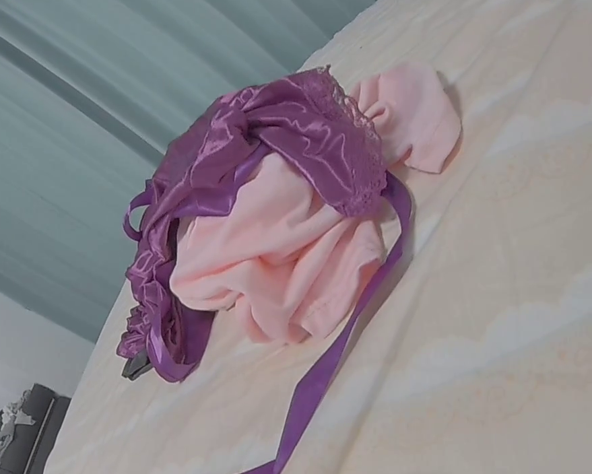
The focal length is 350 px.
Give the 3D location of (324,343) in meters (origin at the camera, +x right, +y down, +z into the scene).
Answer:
(0.014, 0.051, 0.162)

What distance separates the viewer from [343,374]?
0.423 ft

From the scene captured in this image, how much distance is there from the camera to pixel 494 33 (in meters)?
0.230

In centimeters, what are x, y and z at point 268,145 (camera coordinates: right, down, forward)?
(-1.7, -5.6, 21.6)

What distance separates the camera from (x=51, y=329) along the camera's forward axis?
204.0 centimetres

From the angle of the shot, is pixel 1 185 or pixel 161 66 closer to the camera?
pixel 161 66

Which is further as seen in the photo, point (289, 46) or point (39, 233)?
point (39, 233)

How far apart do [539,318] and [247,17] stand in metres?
1.424

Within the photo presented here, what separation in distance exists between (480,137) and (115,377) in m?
0.562

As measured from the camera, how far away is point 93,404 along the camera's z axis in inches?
20.38

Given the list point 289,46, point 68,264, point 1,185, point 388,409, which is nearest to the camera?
point 388,409

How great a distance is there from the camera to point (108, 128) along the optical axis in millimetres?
1454

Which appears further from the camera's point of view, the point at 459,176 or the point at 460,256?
the point at 459,176

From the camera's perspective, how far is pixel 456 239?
0.430 ft

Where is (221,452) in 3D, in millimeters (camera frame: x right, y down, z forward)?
(-43, 118, 166)

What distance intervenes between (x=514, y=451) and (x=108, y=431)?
1.504 ft

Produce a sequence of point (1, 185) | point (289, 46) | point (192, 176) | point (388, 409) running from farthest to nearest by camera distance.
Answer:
point (1, 185), point (289, 46), point (192, 176), point (388, 409)

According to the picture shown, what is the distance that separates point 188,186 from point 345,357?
6.12 inches

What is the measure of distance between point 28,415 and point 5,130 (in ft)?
5.234

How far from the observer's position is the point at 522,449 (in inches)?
2.75

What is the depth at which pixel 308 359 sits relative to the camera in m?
0.163

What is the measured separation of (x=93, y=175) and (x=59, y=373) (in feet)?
4.372

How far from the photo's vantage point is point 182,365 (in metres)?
0.255
